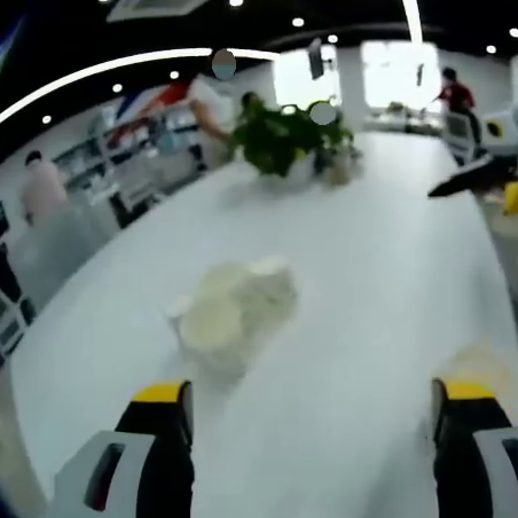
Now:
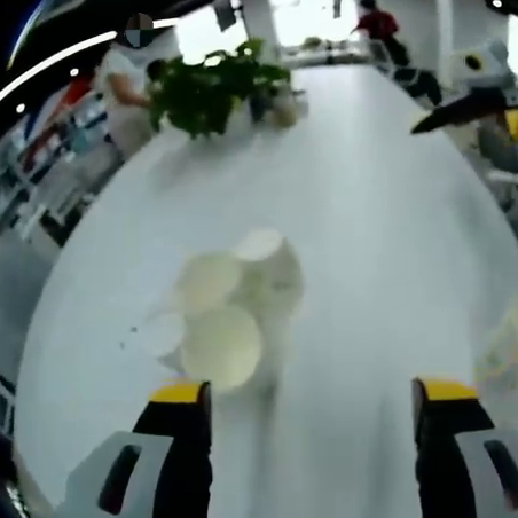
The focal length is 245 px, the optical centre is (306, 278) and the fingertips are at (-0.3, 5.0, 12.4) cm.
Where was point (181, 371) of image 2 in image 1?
[178, 334]
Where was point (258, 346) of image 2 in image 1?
[234, 329]
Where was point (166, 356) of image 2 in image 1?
[173, 318]
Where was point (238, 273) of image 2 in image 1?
[242, 279]
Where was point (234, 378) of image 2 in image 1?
[208, 342]
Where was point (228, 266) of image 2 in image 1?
[239, 273]
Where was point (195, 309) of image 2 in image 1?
[204, 294]
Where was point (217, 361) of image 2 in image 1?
[204, 330]
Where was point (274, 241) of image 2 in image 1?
[278, 264]
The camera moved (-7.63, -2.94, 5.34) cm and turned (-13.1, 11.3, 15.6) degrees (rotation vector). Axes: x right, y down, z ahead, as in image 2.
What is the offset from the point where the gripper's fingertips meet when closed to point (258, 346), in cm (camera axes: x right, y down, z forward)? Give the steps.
In image 1: (234, 329)
Lens distortion: small
Corrected for the turn = (234, 329) rotated by (13.1, -11.3, -15.6) degrees = (191, 299)
Parallax in x = 191 - 258 = -67 px
Pixels from centre = 191 - 306 = -115 px
Depth = (focal length · move right - pixels from centre · move ahead) / parallax = (245 · (-7.63) - (-115) · 5.34) / (-67) = (-1869.35 - (-614.1)) / (-67) = -1255.25 / (-67) = 18.7 cm
Right of the camera ≈ -3.8 cm
Down from the camera ≈ 5.5 cm
From the fingertips = (right, down, depth) - fingertips = (-3.8, 5.5, 18.7) - (-0.3, 5.0, 12.4) = (-3.5, 0.5, 6.3) cm
If I closed now, would that point be between the fingertips? no
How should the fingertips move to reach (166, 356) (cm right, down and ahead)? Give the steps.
In image 1: (173, 318)
Lens distortion: large, but it mostly cancels out here
Corrected for the turn = (173, 318) rotated by (13.1, -11.3, -15.6) degrees = (118, 308)
Parallax in x = 118 - 166 = -48 px
Pixels from centre = 118 - 306 = -188 px
Depth = (focal length · move right - pixels from centre · move ahead) / parallax = (245 · (-7.63) - (-188) · 5.34) / (-48) = (-1869.35 - (-1003.92)) / (-48) = -865.43 / (-48) = 18.0 cm
Right of the camera ≈ -12.2 cm
Down from the camera ≈ 6.9 cm
From the fingertips = (right, down, depth) - fingertips = (-12.2, 6.9, 18.0) - (-0.3, 5.0, 12.4) = (-11.9, 1.9, 5.6) cm
If I closed now, would that point be between the fingertips? no
